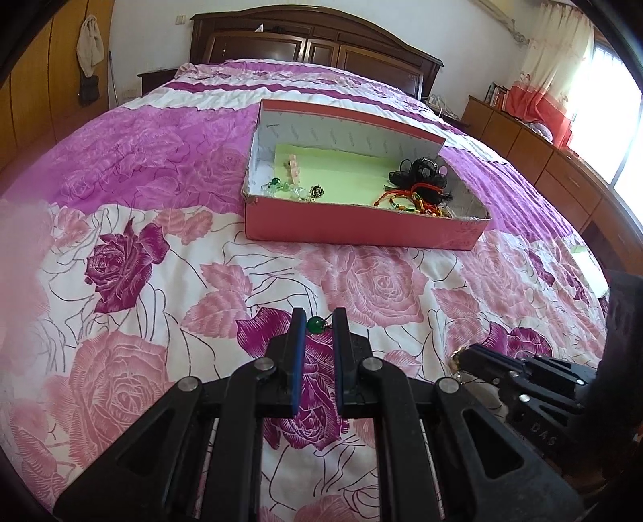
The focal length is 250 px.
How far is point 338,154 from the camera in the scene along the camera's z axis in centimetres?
32.3

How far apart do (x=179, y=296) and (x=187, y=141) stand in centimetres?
25.6

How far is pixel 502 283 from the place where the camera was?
232 mm

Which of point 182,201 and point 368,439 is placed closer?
point 368,439

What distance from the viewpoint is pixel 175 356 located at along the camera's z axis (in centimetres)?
11.8

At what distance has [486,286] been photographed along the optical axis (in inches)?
8.77

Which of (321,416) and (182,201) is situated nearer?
(321,416)

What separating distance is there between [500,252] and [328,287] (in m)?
0.261

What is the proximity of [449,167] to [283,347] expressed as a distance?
35.2 centimetres

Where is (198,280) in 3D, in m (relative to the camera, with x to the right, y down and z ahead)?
(-0.084, 0.017, 0.161)

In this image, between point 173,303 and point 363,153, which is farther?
point 363,153

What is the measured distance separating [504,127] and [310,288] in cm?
224.9

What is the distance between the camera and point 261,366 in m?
0.076

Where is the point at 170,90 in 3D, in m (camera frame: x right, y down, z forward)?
(-0.485, -0.550, 0.571)

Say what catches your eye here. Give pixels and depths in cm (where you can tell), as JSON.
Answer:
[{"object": "rose-print bedspread", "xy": [362, 281], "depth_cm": 20.2}, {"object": "pale green liner", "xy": [350, 177], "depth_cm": 31.6}, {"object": "green bead", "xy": [316, 324]}]

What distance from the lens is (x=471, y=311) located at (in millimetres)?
196

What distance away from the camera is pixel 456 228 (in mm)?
228

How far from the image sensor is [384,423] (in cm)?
5.3
